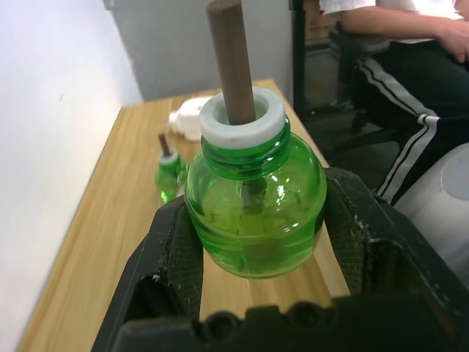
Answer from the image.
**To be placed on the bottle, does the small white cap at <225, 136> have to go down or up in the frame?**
Down

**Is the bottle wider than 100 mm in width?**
No

